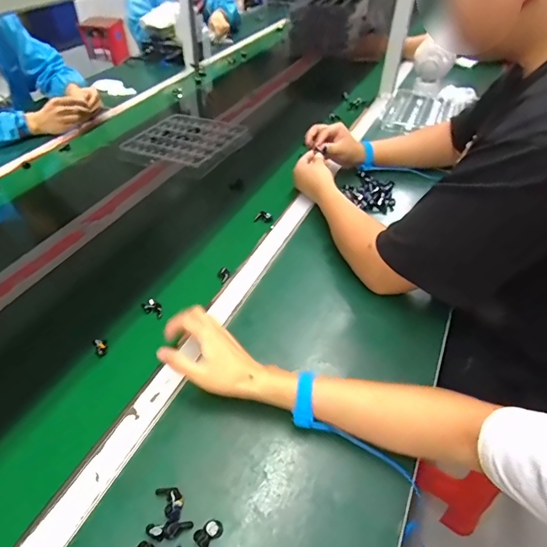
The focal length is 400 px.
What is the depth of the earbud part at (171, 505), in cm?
42.6
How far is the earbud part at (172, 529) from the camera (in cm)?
40.7
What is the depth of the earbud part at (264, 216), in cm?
79.5
